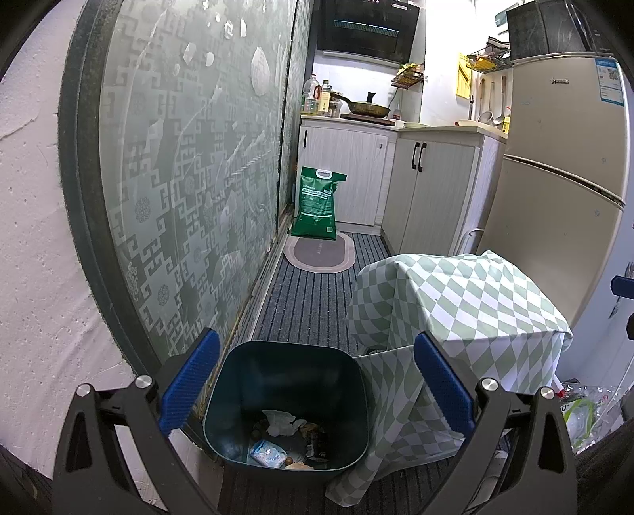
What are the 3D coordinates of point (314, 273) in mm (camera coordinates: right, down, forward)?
(-2, 49, 1136)

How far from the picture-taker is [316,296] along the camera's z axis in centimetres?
99.2

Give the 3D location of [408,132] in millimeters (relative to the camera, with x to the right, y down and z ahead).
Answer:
(499, -694, 1092)

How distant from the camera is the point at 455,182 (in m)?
0.666

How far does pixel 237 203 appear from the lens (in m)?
0.538

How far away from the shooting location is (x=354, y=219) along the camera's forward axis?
5.182 ft

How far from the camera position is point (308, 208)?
4.646ft

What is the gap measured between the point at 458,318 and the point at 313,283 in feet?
2.776

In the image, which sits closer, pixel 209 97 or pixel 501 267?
pixel 209 97

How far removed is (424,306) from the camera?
0.829 feet

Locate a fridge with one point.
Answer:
(563, 190)

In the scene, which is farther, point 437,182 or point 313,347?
point 437,182

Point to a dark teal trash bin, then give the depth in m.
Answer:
(245, 400), 0.439 m

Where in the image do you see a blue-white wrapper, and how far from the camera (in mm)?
(268, 453), 417 mm

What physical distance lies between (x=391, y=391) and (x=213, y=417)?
25.2 cm

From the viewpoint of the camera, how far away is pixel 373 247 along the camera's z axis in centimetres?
145.0

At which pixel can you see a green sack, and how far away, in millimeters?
(319, 204), 1415 millimeters

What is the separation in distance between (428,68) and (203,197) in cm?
156.7

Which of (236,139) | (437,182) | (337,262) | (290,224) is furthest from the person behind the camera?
(290,224)

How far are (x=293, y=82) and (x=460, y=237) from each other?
1.208 metres

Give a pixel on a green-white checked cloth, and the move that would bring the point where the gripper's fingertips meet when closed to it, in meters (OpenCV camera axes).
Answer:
(468, 301), offset (0.210, 0.018, 0.152)

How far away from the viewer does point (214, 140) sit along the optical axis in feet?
1.185
